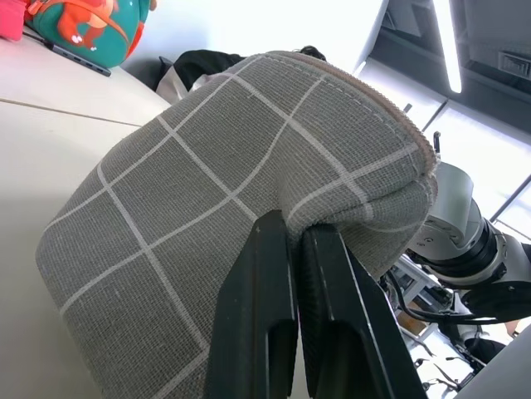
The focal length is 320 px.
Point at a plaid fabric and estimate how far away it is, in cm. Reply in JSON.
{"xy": [283, 133], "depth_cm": 11.1}
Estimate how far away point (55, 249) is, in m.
0.126
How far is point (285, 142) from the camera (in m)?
0.108
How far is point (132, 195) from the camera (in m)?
0.131
